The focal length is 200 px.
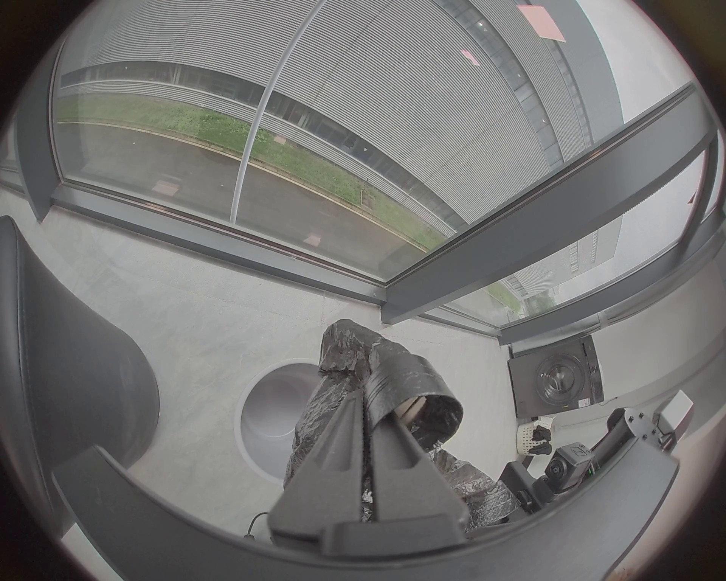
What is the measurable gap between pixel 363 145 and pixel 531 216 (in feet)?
1.509

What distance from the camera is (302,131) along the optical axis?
12.16 inches

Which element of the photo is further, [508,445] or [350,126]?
[508,445]

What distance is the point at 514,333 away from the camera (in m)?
1.593

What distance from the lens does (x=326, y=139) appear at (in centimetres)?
33.0

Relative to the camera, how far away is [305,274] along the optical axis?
621mm

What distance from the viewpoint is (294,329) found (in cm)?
57.8

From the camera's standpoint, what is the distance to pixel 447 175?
1.318ft

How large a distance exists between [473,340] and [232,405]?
1.473 metres

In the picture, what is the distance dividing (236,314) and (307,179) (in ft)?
1.315

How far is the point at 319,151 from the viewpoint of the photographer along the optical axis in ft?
1.150

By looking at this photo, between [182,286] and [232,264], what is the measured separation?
16.2 centimetres

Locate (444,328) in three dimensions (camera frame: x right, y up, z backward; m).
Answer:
(0.477, -0.214, -1.099)

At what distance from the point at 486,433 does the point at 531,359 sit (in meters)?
1.014

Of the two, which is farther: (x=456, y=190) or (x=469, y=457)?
(x=469, y=457)

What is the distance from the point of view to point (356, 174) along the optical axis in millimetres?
406

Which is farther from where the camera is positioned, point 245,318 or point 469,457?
point 469,457

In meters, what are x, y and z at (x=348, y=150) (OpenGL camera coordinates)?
(-0.031, 0.295, -0.353)

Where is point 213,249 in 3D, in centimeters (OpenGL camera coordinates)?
(-42.4, 12.3, -46.6)

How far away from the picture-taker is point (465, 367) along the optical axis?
44.21 inches

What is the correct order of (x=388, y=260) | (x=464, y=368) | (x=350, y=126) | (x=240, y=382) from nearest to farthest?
(x=350, y=126)
(x=240, y=382)
(x=388, y=260)
(x=464, y=368)

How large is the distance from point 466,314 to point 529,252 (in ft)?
2.997

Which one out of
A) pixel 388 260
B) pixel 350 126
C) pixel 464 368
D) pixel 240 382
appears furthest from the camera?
pixel 464 368
